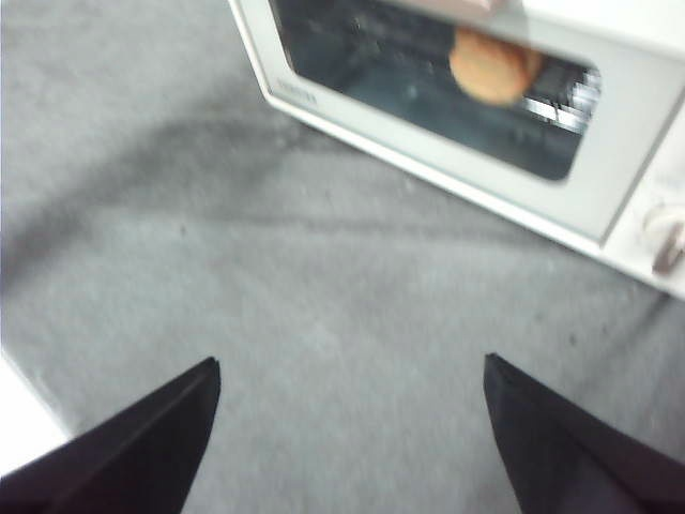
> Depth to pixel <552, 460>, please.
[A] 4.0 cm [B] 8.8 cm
B
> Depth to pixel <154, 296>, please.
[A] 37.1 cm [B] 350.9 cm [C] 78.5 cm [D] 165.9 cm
A
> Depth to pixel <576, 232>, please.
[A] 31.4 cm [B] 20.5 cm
A
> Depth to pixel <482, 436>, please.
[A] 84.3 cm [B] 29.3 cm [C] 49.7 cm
B
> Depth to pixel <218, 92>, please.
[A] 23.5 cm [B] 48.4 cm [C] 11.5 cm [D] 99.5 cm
B
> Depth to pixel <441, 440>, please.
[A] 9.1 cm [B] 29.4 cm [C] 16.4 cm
B
